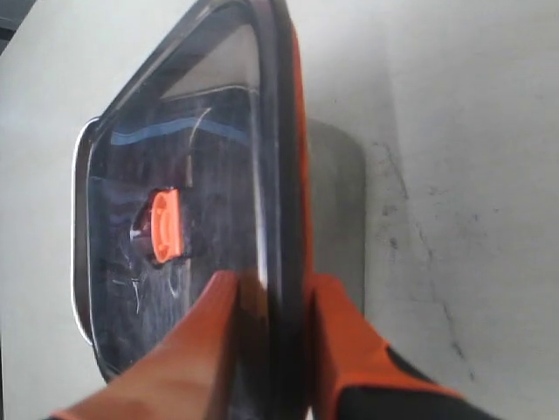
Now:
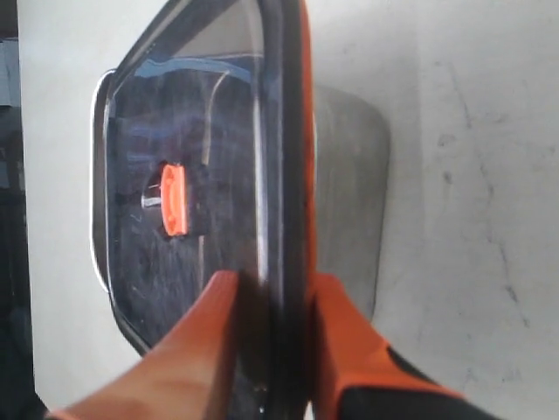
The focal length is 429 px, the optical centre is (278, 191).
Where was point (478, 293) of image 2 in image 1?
[429, 350]
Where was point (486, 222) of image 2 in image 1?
[430, 284]
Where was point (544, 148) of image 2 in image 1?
[470, 217]
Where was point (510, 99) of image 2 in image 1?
[438, 174]
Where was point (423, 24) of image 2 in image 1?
[362, 108]
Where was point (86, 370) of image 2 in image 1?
out of view
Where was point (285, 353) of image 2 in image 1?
moved
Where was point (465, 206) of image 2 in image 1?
[410, 269]
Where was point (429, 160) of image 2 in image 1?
[377, 227]
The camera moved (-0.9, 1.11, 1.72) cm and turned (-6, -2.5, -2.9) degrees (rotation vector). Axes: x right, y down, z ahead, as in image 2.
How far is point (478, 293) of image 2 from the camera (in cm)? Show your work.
Same point in image 1: (429, 350)
Lens distortion: small
Without the rotation = (429, 350) rotated by (6, 2.5, 2.9) degrees = (438, 310)
Parallax in x = 438 - 478 = -40 px
Pixels from centre = 438 - 278 = 160 px
Depth = (focal length * move right - pixels from centre * move ahead) / parallax = (429 * (-0.9) - 160 * 1.72) / (-40) = (-386.1 - 275.2) / (-40) = -661.3 / (-40) = 16.5 cm
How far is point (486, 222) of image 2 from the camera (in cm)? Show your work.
Same point in image 1: (430, 284)
Lens distortion: small
Without the rotation = (430, 284) rotated by (6, 2.5, 2.9) degrees = (445, 247)
Parallax in x = 445 - 486 = -41 px
Pixels from centre = 445 - 278 = 167 px
Depth = (focal length * move right - pixels from centre * move ahead) / parallax = (429 * (-0.9) - 167 * 1.72) / (-41) = (-386.1 - 287.24) / (-41) = -673.34 / (-41) = 16.4 cm
